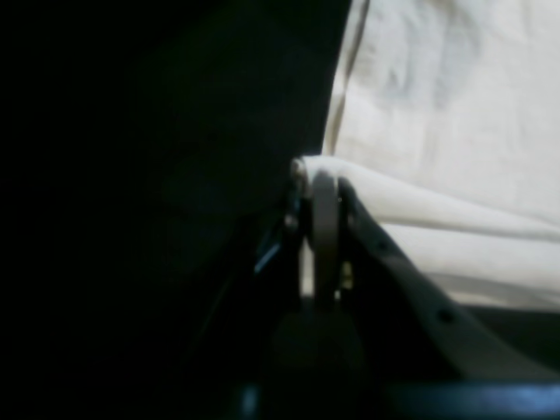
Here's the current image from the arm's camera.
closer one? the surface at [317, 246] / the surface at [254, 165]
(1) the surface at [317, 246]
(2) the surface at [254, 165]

1

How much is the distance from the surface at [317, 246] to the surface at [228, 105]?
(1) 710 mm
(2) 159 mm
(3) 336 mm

2

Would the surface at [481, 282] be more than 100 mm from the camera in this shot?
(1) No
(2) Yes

2

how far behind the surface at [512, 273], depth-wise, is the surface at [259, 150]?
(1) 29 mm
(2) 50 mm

2

